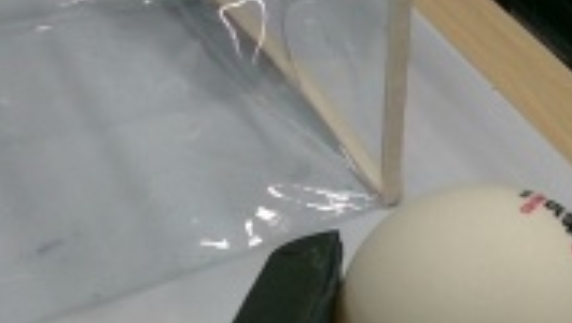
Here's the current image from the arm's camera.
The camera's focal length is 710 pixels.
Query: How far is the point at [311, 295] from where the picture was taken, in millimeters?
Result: 83 millimeters, roughly.
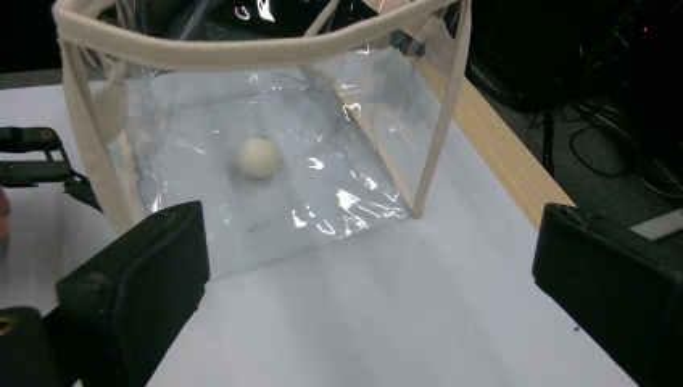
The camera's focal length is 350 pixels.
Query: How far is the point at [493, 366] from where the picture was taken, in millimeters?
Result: 280 millimeters, roughly.
